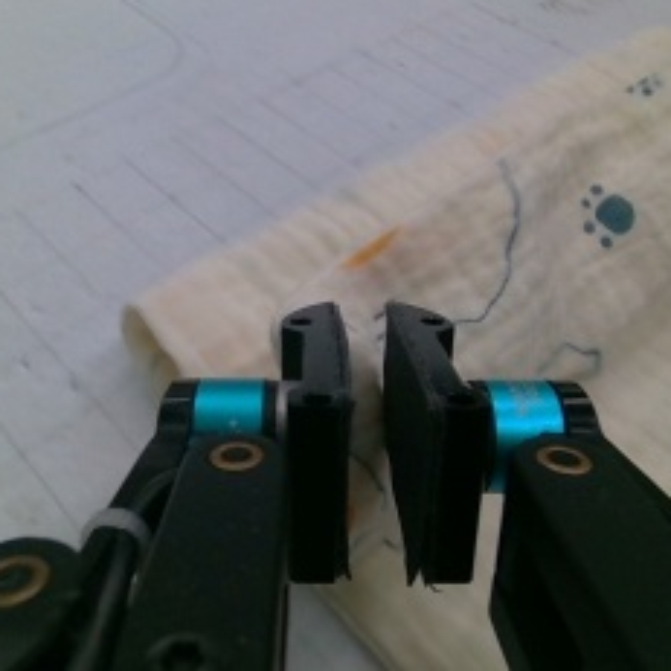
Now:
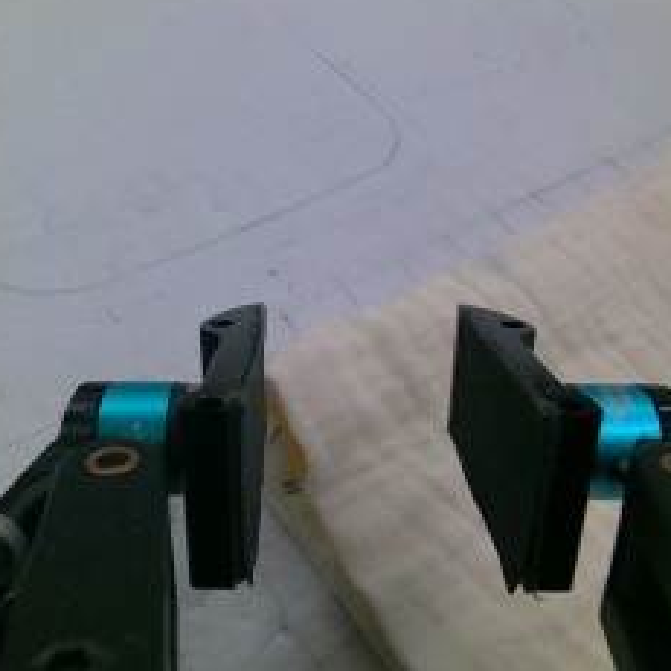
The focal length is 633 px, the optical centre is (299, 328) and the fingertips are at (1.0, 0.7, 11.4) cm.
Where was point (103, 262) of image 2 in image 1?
out of view
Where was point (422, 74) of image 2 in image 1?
[206, 1]
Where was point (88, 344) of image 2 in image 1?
out of view
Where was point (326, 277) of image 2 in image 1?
[115, 156]
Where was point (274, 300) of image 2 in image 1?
[70, 175]
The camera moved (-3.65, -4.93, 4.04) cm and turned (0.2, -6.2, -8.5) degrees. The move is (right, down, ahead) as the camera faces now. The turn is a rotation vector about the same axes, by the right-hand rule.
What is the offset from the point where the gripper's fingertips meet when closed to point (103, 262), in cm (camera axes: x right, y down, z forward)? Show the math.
Match in image 1: out of view, so can't triangulate
Depth ~ 17.0 cm
Right of the camera = (x - centre x) * depth / focal length = (103 - 299) * 17.0 / 633 = -5.3 cm
Down from the camera = (y - centre y) * depth / focal length = (262 - 328) * 17.0 / 633 = -1.8 cm
Offset = (right, down, depth) - fingertips = (-5.3, -1.8, 17.0) - (1.0, 0.7, 11.4) = (-6.3, -2.5, 5.6) cm
Between the fingers? no
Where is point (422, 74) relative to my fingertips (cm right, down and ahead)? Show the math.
Match in image 1: (206, 1)
Lens distortion: small
Corrected for the turn = (206, 1) rotated by (-0.2, 6.2, 8.5) degrees = (324, 1)
Parallax in x = 324 - 422 = -98 px
Pixels from centre = 324 - 299 = 25 px
Depth = (focal length * move right - pixels from centre * move ahead) / parallax = (633 * (-3.65) - 25 * 4.04) / (-98) = (-2310.45 - 101) / (-98) = -2411.45 / (-98) = 24.6 cm
Right of the camera = (x - centre x) * depth / focal length = (422 - 299) * 24.6 / 633 = 4.8 cm
Down from the camera = (y - centre y) * depth / focal length = (74 - 328) * 24.6 / 633 = -9.9 cm
Offset = (right, down, depth) - fingertips = (4.8, -9.9, 24.6) - (1.0, 0.7, 11.4) = (3.8, -10.6, 13.2) cm
Between the fingers? no
